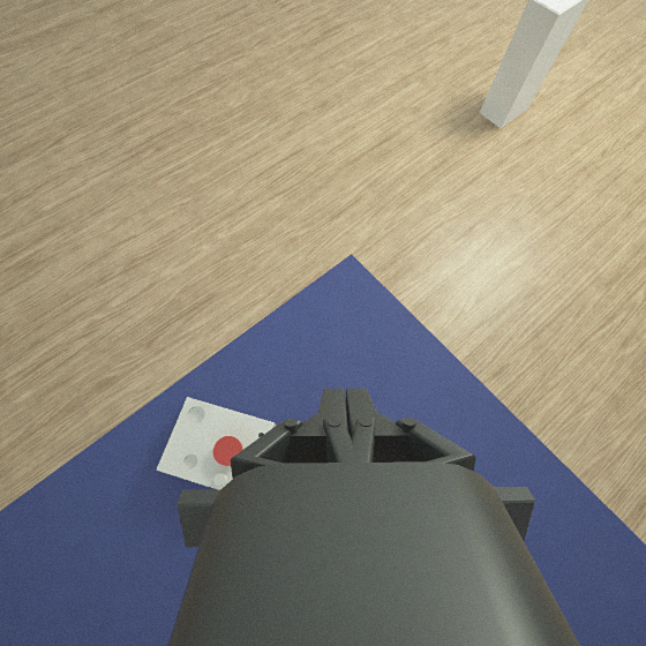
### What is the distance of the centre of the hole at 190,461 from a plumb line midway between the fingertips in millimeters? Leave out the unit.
173

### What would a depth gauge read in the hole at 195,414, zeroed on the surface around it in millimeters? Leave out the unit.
6

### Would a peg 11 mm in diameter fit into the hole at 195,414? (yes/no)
Yes.

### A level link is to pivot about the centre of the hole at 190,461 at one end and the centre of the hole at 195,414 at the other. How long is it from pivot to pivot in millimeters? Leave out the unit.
58

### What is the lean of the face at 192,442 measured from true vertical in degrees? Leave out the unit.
90

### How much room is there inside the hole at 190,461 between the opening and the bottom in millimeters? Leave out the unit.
6

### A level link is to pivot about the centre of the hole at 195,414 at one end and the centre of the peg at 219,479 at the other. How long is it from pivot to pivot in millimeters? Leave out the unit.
90

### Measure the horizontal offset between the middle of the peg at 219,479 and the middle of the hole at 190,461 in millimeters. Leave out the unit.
47

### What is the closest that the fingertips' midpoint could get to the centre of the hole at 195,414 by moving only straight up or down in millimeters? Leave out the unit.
182

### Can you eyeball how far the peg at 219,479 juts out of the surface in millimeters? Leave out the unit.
11

